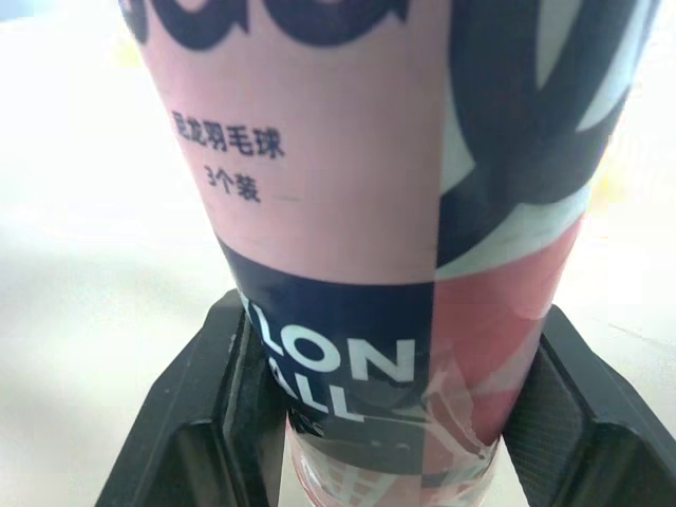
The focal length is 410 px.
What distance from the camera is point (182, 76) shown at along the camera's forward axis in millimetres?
47

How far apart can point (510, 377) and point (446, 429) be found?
12 mm

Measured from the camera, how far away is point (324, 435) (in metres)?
0.067

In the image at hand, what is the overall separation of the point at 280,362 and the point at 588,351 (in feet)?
0.158

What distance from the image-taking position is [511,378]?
6.1 centimetres

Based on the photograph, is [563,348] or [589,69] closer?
[589,69]

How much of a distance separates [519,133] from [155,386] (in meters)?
0.058

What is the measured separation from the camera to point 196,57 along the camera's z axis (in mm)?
44

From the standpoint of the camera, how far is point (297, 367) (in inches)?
2.35

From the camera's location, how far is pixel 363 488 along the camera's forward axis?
0.236 feet

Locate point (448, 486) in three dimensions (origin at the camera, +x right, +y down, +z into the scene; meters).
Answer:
(0.019, 0.040, 0.072)

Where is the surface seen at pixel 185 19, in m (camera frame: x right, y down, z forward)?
(-0.016, -0.024, 0.043)

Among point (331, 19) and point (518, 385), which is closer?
point (331, 19)

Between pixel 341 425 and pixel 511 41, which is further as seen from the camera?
pixel 341 425

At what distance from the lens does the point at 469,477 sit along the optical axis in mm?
73

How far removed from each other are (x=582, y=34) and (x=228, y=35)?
1.37 inches

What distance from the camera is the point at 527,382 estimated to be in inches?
2.64

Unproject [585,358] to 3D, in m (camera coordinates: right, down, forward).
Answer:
(0.038, 0.016, 0.063)

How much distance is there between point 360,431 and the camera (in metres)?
0.063

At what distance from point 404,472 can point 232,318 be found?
3.8cm

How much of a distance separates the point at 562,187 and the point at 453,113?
2.0cm
